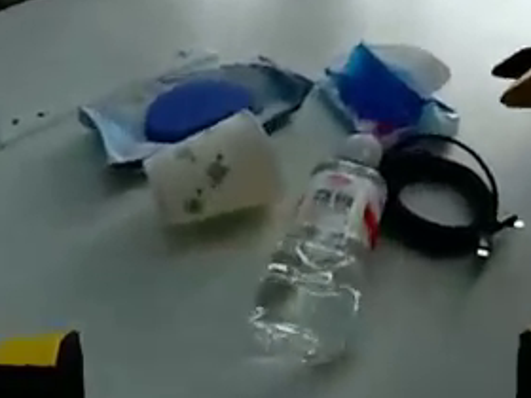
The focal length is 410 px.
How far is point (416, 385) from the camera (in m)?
0.21
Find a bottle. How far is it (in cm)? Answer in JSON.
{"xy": [308, 300], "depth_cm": 20.4}
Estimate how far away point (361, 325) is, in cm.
23.7
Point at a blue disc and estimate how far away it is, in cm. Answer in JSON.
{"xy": [190, 107], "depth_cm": 36.6}
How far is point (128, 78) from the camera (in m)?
0.45
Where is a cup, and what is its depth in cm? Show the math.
Pixel: (222, 169)
Endpoints: (200, 134), (227, 211)
Span in pixels = √((227 − 200)² + (211 − 134)²) = 82 px
True span ≈ 5.7 cm
Distance = focal length × true span / span in pixels = 410 × 5.7 / 82 = 28.5 cm
